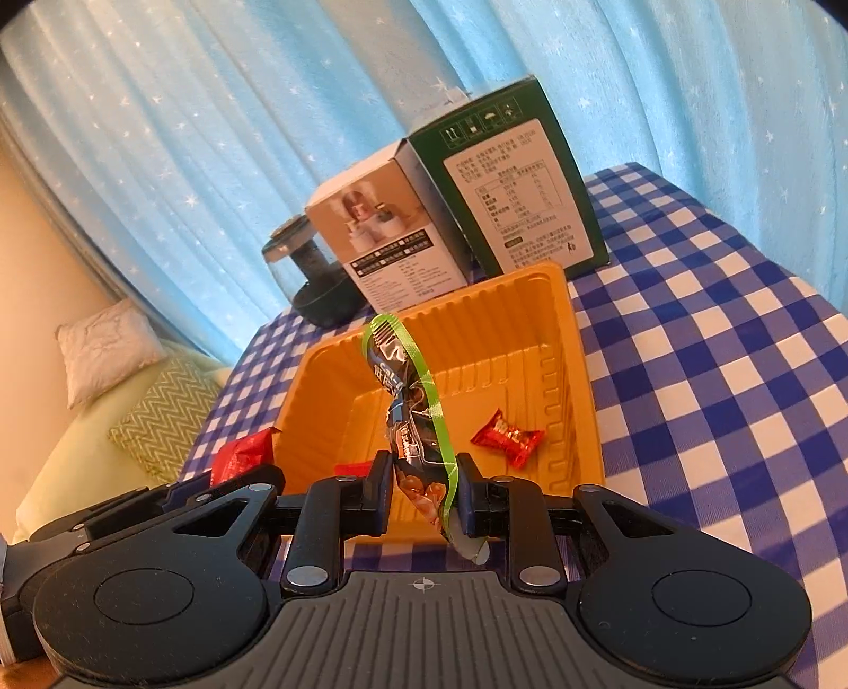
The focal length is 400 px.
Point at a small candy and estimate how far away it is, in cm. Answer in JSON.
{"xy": [508, 438], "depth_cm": 27.6}
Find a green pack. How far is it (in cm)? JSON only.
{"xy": [411, 424], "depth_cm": 14.6}
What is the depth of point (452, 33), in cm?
48.6
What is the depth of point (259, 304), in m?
1.07
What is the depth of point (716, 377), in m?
0.23
